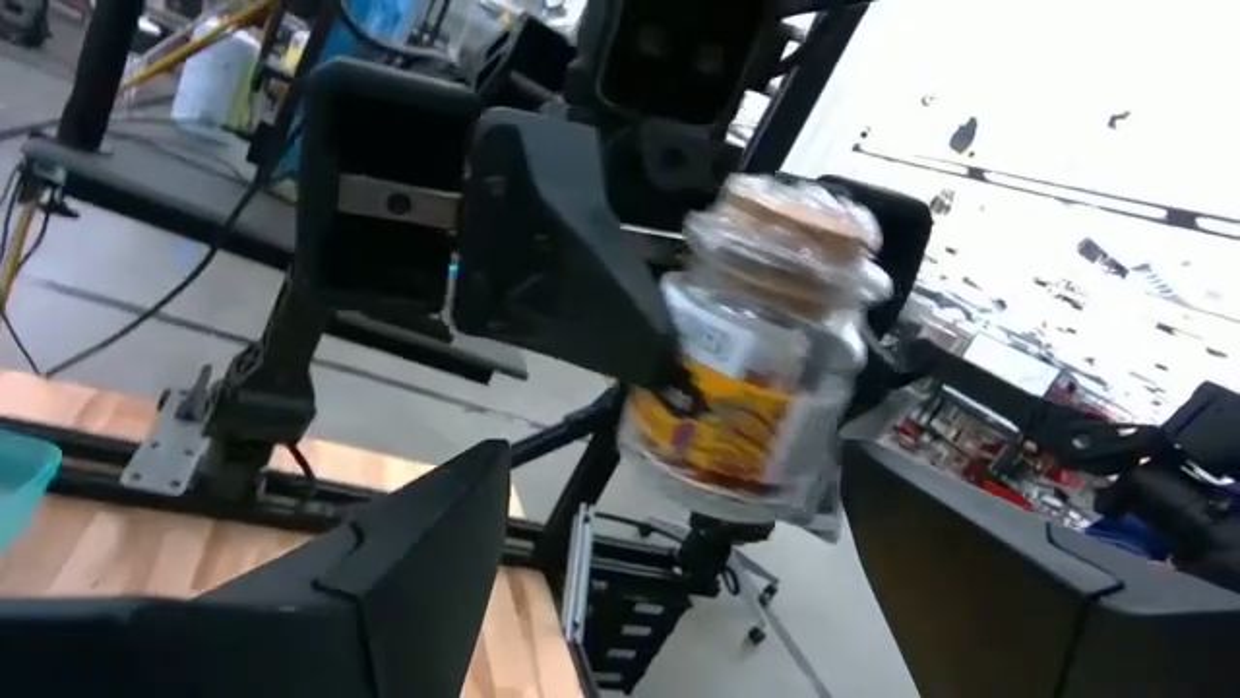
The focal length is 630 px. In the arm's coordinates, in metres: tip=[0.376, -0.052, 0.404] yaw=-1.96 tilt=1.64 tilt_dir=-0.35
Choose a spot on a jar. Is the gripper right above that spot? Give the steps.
Jar: at (762, 349)
Going straight down, the gripper lands at: (683, 464)
Offset right in the image ≈ 0.002 m
Offset up in the image ≈ 0.002 m
Image right, in the arm's axes = (cos(yaw), sin(yaw)) = (cos(-1.96), sin(-1.96)) = (-0.379, -0.925)
Image up, in the arm's axes = (-sin(yaw), cos(yaw)) = (0.925, -0.379)
Move = offset right · image right + offset up · image up = 0.002 · (-0.379, -0.925) + 0.002 · (0.925, -0.379) = (0.001, -0.003) m
New position = tip + move = (0.376, -0.052) + (0.001, -0.003) = (0.377, -0.055) m
Length of the move = √(0.001² + (-0.003)²) = 0.003 m
Lined up (within 0.02 m)? 0.003 < 0.02, so yes
